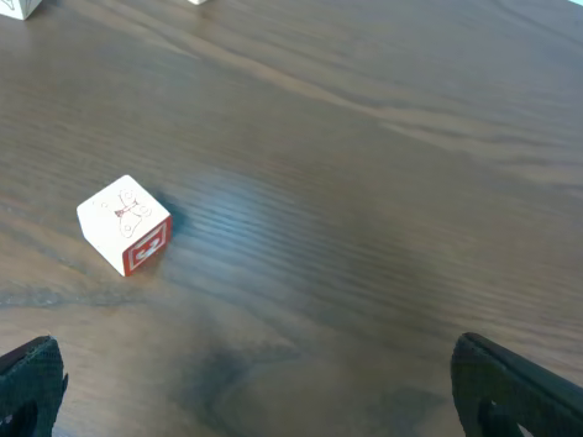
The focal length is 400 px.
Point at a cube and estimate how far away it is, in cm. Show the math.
Position in the image: (124, 217)
Opposite edges: (95, 194), (154, 253)
Apparent span = √((154 - 95)² + (253 - 194)²) = 83 px
Real span ≈ 3.9 cm
Distance = focal length × real span / apparent span = 400 × 3.9 / 83 = 18.8 cm
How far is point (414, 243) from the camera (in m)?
0.245
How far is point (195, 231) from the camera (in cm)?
21.7
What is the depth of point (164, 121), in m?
0.251
